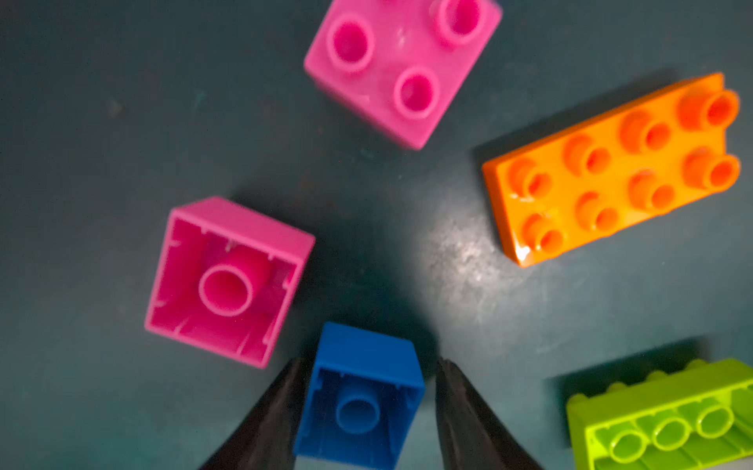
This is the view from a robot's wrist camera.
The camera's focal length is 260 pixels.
Is the target, the orange oblong brick located at (633, 163), left or right of where the fingers are?
Right.
With respect to the gripper, is the pink brick located at (233, 257) located on the left or on the right?
Left.
What's the straight-line gap from fingertip to the blue brick located at (367, 387)?
19 mm.
